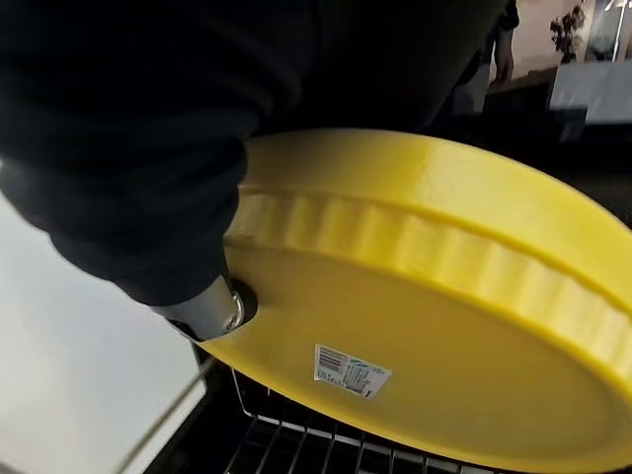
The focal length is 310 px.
From point column 514, row 363, how far is point column 510, row 43?
1: 12 cm
2: 6 cm
3: 23 cm
1: 12 cm
Quick one: point column 510, row 43 or point column 442, row 154, which is farther out from the camera?
1: point column 442, row 154
2: point column 510, row 43
2: point column 510, row 43
what is distance of point column 332, row 349 to the camera
1: 15 cm
2: 5 cm
3: 9 cm
1: 15 cm
Depth reading at point column 514, row 363?
1: 10 cm
2: 2 cm
3: 5 cm
4: 21 cm
1: 10 cm
